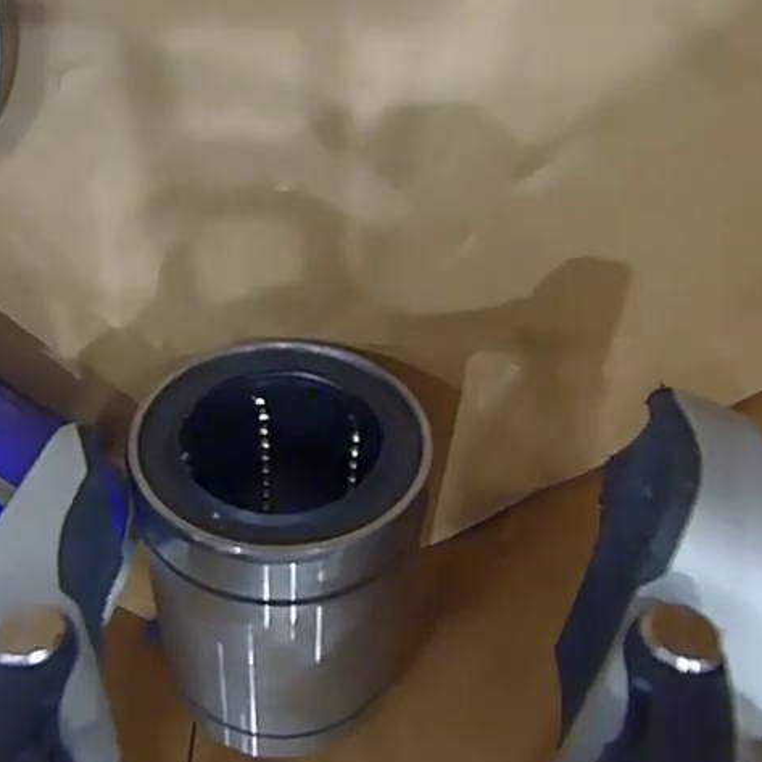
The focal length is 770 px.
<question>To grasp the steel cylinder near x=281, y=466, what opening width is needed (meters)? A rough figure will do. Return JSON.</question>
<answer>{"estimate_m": 0.04}</answer>
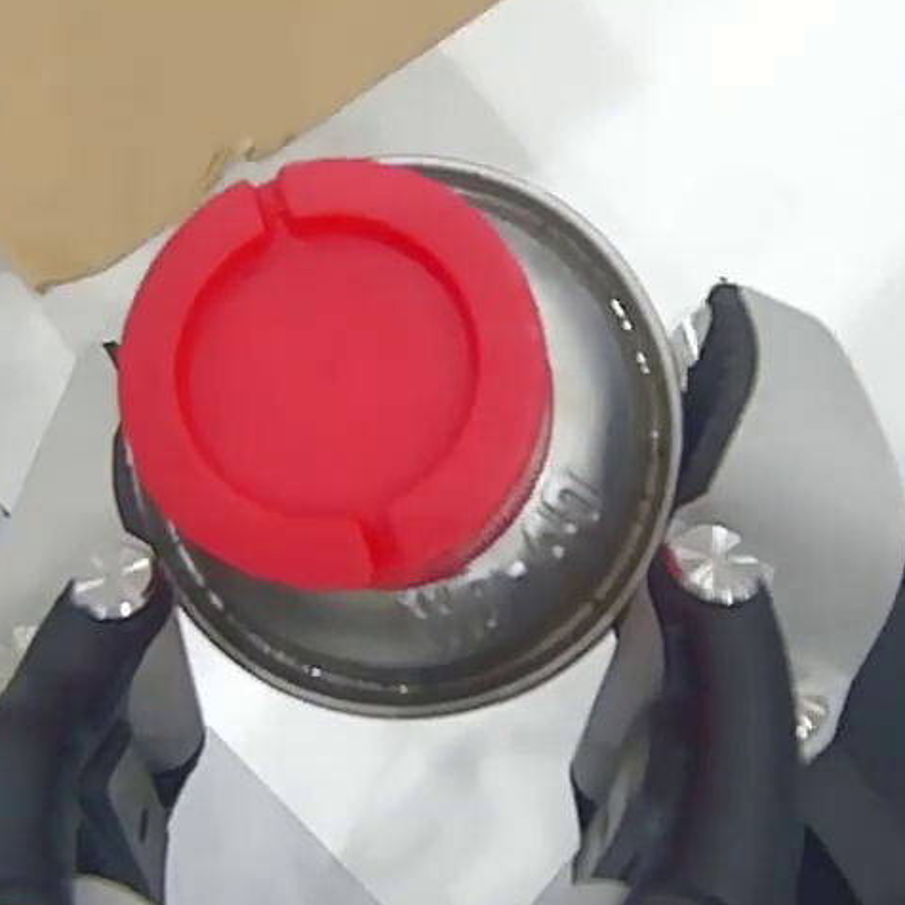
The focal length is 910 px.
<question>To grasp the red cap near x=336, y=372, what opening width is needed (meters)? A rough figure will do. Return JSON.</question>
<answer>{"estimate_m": 0.04}</answer>
